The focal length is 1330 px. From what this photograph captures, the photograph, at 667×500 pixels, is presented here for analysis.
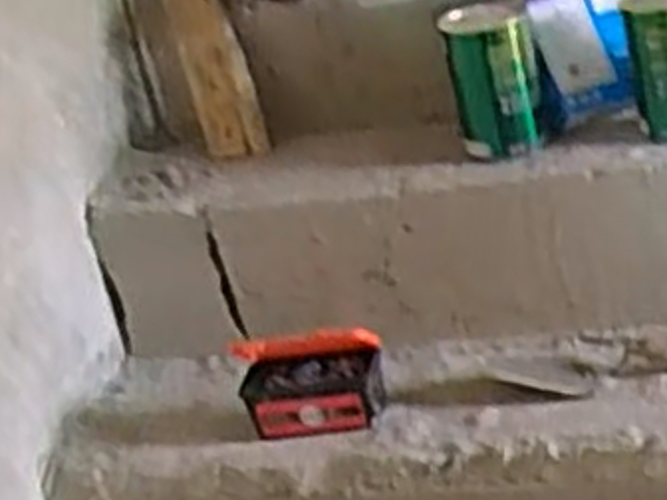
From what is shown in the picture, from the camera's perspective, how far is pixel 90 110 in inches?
65.69

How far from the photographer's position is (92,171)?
1655 millimetres

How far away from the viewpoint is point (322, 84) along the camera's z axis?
1.696 metres

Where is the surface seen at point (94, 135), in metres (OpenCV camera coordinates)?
(-0.269, -0.130, 1.670)

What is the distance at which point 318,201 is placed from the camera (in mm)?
1526

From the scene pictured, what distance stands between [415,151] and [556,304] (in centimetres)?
32.5

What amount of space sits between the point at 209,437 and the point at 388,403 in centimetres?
19.2

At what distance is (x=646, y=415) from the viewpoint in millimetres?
1306

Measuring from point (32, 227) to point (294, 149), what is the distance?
0.366 m

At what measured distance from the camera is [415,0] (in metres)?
1.669

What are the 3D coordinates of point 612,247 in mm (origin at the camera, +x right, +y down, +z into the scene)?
(306, -5, 1457)

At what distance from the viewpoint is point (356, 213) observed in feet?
4.985

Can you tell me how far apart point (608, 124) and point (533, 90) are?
11.3 cm

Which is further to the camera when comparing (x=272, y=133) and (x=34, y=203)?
(x=272, y=133)

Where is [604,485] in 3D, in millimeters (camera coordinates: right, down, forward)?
(264, 232, 1284)

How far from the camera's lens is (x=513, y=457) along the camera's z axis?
1.304 metres

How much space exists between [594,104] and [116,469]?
0.663 m

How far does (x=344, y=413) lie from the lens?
1419 millimetres

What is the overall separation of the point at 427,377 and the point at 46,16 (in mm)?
575
